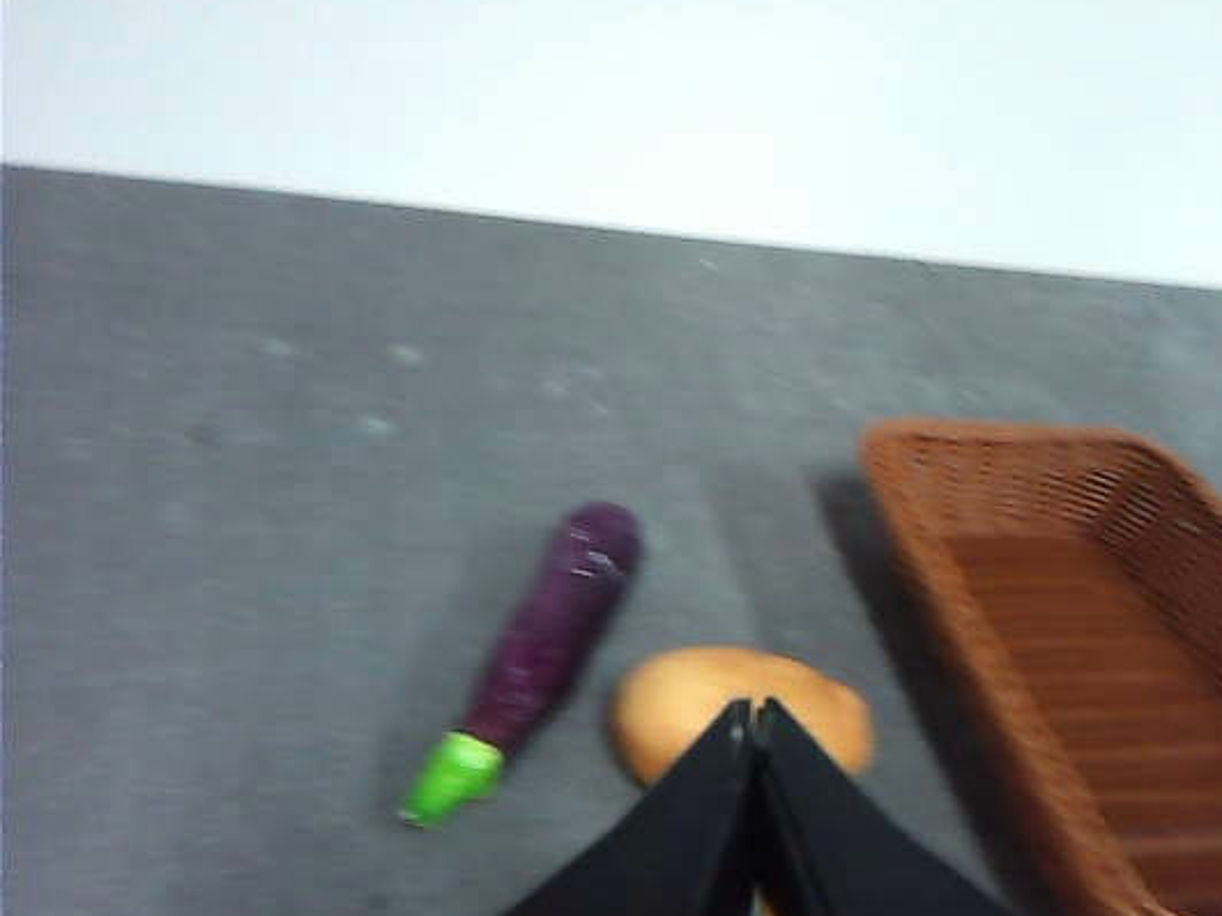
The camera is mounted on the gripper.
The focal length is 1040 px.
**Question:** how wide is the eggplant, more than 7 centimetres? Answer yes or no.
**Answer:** No

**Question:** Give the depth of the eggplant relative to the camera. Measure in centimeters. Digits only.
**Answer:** 38.7

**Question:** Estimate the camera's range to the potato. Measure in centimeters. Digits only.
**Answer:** 36.3

